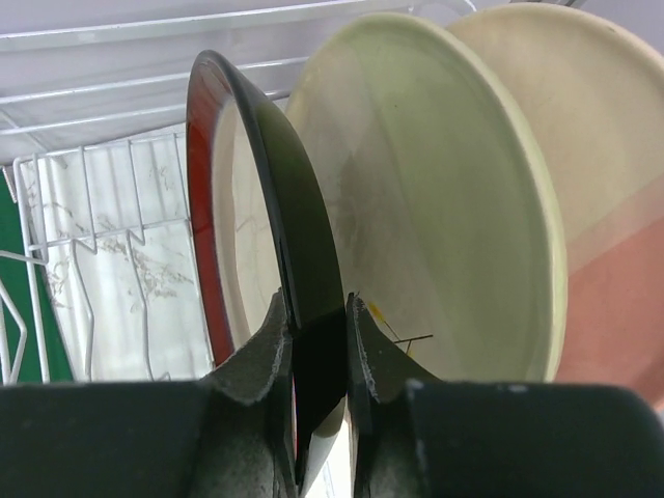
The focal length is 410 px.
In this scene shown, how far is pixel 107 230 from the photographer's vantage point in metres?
0.290

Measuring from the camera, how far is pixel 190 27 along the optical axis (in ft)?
0.691

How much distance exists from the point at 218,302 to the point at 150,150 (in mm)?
133

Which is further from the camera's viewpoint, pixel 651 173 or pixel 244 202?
pixel 244 202

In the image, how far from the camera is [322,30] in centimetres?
24.8

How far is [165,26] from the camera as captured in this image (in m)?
0.206

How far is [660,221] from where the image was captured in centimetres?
13.9

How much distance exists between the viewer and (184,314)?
0.953ft

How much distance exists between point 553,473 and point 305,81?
219 millimetres

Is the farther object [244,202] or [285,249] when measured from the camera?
[244,202]

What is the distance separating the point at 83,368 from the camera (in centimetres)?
27.5

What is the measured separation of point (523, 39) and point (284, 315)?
152 millimetres

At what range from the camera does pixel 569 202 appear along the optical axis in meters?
0.163

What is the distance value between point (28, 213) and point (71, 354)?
4.04 inches

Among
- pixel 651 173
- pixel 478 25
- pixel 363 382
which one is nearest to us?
pixel 363 382

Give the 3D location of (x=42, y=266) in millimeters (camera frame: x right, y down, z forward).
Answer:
(-200, 11, 278)

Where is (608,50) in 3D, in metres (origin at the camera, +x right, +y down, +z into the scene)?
(0.101, -0.072, 0.146)
